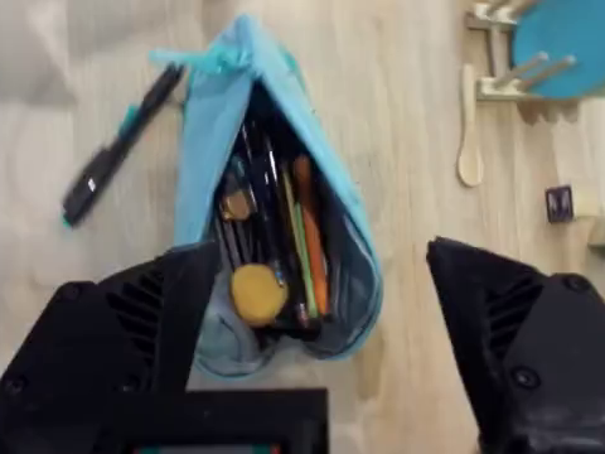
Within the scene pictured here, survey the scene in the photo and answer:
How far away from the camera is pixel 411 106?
1.284ft

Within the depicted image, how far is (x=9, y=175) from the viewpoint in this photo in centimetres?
30.4

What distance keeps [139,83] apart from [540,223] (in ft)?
1.180

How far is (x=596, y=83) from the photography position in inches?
13.62

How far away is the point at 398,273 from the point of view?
0.373 metres

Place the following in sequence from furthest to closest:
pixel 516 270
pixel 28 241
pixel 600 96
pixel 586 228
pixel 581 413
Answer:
pixel 586 228
pixel 600 96
pixel 28 241
pixel 516 270
pixel 581 413

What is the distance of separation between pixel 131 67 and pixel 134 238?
0.122m

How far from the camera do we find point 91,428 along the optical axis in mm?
100

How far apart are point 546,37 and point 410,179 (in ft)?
0.565

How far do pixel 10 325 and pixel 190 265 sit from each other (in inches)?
7.87

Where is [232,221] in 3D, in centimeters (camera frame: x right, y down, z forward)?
(-4.7, -0.4, 31.4)

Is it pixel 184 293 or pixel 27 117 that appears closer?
pixel 184 293

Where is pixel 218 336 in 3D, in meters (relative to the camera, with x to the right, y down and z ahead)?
(-0.049, 0.064, 0.274)

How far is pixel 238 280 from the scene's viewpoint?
30.6cm

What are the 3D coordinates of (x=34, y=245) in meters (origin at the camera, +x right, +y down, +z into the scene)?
(-0.173, 0.012, 0.305)

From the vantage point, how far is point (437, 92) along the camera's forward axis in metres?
0.400

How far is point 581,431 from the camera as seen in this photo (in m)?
0.097

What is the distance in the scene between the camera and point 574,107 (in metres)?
0.443

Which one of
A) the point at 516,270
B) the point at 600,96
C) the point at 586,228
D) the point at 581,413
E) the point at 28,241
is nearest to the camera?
the point at 581,413

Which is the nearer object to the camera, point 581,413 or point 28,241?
point 581,413

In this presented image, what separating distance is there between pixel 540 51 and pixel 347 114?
0.596 ft

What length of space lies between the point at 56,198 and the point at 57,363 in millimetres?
223

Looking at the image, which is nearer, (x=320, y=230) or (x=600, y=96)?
(x=320, y=230)
